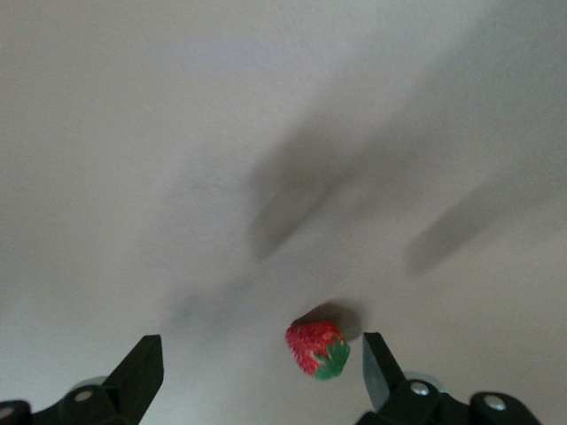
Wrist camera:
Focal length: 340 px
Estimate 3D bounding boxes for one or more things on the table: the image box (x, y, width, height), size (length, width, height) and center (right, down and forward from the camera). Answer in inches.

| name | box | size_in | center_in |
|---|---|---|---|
| red strawberry | [285, 321, 65, 59] | [1.2, 1.0, 0.8] | [0.8, 3.0, 7.5] |

